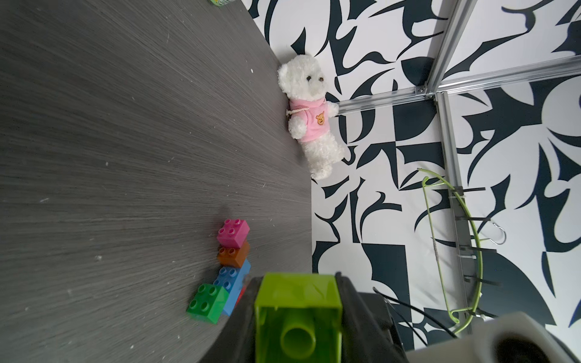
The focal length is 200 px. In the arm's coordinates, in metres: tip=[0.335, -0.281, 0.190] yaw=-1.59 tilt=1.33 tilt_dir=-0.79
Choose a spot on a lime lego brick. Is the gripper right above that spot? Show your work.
Lime lego brick: at (298, 295)
Where the gripper would land: (77, 273)
Error right in the picture ≈ -0.019 m (measured parallel to the ground, though from here the point appears right of the landing spot)
Error up in the picture ≈ 0.002 m
Picture right, in the arm's axes = (cos(yaw), sin(yaw)) = (cos(-1.59), sin(-1.59)) = (-0.019, -1.000)
Picture up, in the arm's axes = (-sin(yaw), cos(yaw)) = (1.000, -0.019)
Move = error right * picture right + error up * picture up = -0.019 * (-0.019, -1.000) + 0.002 * (1.000, -0.019) = (0.002, 0.019) m
Target = tip + move = (0.335, -0.281) + (0.002, 0.019) = (0.337, -0.262) m
Length of the move = sqrt(0.002^2 + 0.019^2) = 0.019 m
Lined up (within 0.02 m)? 0.019 < 0.02, so yes
